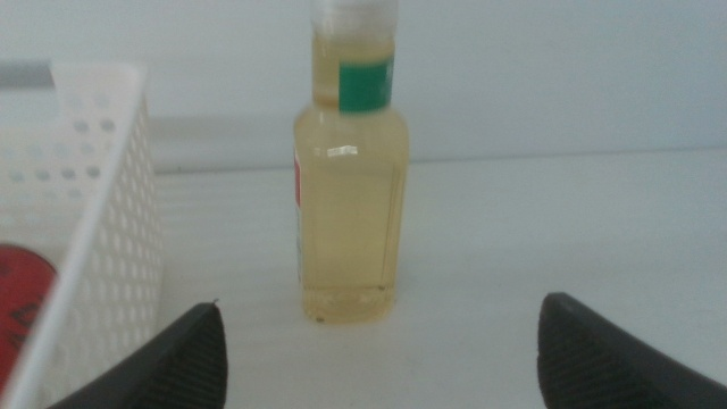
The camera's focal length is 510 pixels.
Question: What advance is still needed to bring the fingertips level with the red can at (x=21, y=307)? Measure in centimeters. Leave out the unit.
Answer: 11.4

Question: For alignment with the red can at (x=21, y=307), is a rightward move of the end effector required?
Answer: No.

